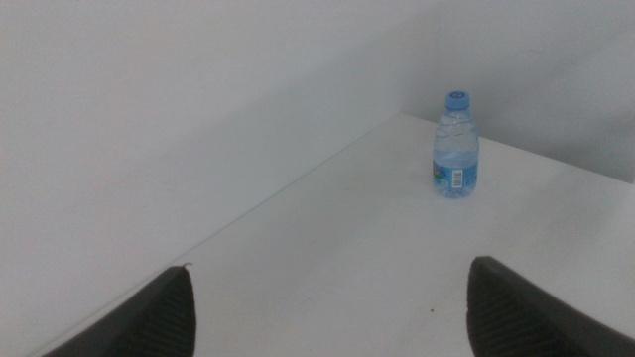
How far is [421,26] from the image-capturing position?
87.8 cm

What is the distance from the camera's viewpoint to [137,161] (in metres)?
0.59

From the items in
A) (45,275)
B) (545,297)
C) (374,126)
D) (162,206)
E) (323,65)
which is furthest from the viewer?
(374,126)

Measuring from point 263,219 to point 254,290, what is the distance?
141mm

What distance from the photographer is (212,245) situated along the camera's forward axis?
2.309 feet

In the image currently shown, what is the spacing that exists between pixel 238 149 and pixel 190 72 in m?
0.15

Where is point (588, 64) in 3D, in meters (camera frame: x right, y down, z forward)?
(0.449, -0.188, 0.748)

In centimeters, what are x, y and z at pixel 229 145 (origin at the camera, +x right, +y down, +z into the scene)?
(-13.5, -5.1, 68.6)

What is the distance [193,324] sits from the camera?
0.12 meters

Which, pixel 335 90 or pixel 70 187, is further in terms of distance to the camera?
pixel 335 90

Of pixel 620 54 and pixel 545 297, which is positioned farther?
pixel 620 54

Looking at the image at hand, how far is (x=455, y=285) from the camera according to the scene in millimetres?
554

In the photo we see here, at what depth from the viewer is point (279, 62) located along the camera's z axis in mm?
688

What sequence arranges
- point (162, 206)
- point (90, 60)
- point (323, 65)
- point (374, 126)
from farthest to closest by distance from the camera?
point (374, 126) > point (323, 65) > point (162, 206) > point (90, 60)

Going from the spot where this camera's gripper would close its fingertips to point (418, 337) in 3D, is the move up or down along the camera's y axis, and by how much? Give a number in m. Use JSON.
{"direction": "down", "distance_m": 0.149}

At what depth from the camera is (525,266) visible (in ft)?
1.83

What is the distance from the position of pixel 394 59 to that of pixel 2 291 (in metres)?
0.72

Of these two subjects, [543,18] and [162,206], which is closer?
[162,206]

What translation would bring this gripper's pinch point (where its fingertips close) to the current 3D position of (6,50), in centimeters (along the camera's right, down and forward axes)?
(-31.7, -16.0, 33.2)

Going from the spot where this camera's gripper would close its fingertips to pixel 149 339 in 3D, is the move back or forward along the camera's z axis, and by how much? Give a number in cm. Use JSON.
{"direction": "back", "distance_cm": 3.1}

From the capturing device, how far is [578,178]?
0.66 metres

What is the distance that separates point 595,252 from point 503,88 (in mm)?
446

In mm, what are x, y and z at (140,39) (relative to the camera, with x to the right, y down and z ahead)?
(-211, -165, 537)

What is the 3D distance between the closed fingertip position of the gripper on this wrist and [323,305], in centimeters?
47.2

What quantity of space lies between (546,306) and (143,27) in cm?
54.9

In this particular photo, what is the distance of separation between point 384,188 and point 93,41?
45.2 cm

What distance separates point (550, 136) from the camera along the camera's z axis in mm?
883
